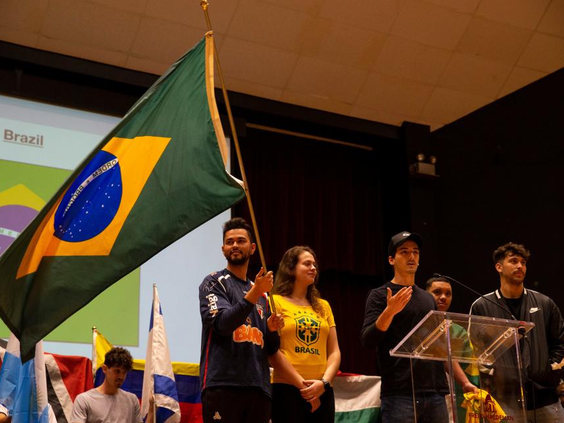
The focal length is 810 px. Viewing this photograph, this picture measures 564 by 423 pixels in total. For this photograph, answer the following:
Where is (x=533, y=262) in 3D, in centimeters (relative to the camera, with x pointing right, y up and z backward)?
(232, -47, -741)

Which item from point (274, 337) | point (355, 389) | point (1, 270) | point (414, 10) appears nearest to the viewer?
point (1, 270)

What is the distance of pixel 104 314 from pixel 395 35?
3548 mm

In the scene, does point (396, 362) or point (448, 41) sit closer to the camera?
point (396, 362)

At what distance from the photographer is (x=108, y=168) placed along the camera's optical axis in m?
3.23

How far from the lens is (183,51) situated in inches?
273

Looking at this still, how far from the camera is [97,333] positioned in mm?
4967

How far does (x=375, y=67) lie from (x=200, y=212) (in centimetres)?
472

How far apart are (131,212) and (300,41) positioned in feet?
14.1

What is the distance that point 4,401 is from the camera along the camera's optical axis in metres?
4.05

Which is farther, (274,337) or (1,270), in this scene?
(274,337)

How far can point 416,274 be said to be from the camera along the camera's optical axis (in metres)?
7.63

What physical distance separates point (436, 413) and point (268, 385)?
2.43ft

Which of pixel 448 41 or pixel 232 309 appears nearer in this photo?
pixel 232 309

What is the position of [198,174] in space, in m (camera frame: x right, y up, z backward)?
(-0.33, 0.15, -3.18)

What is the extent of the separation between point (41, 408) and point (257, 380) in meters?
1.40

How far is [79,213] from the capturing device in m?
3.19

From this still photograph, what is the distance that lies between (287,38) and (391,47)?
983mm

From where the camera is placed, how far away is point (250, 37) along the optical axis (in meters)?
6.95

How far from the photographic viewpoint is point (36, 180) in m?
6.16

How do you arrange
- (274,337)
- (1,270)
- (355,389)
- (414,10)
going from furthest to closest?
1. (414,10)
2. (355,389)
3. (274,337)
4. (1,270)

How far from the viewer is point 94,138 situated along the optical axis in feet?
21.5

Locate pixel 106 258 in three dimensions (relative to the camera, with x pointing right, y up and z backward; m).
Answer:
(-0.67, -0.18, -3.10)
